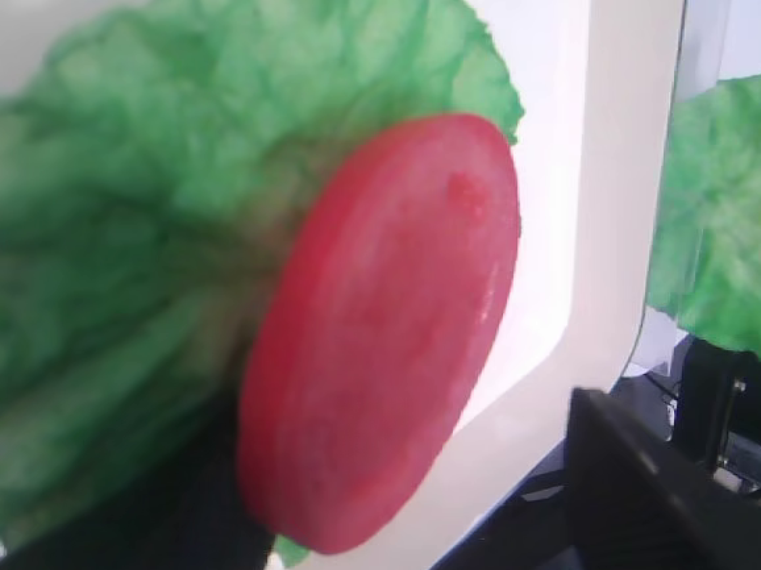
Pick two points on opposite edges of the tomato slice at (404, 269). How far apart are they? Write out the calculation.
Actual size ≈ 7.7 cm
Edge pixels: (287, 534), (473, 116)
Apparent size = √((473 − 287)² + (534 − 116)²) = 458 px
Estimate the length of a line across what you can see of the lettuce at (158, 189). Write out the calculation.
Actual size ≈ 5.0 cm
Edge pixels: (44, 65), (263, 304)
Apparent size = √((263 − 44)² + (304 − 65)²) = 324 px
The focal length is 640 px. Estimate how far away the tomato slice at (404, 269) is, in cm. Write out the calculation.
Depth = focal length × actual size ÷ apparent size = 640 × 7.7 ÷ 458 = 10.8 cm
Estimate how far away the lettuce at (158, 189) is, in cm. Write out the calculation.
Depth = focal length × actual size ÷ apparent size = 640 × 5.0 ÷ 324 = 9.9 cm
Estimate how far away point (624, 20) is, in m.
0.186
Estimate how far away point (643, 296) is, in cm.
22.8
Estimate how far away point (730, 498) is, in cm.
8.1
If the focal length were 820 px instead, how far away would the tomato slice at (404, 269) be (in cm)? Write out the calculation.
Depth = focal length × actual size ÷ apparent size = 820 × 7.7 ÷ 458 = 13.8 cm
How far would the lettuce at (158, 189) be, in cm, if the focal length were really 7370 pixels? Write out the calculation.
Depth = focal length × actual size ÷ apparent size = 7370 × 5.0 ÷ 324 = 113.7 cm
